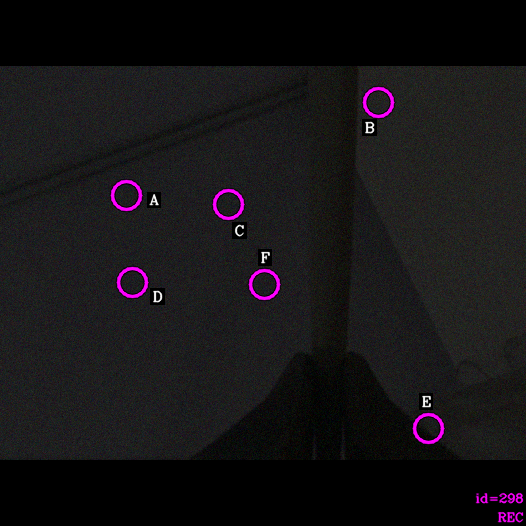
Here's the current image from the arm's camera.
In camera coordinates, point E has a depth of 29.5 cm.
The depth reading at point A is 93.1 cm.
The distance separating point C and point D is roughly 19.6 cm.
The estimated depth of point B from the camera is 67.8 cm.
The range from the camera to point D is 89.4 cm.
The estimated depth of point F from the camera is 89.3 cm.
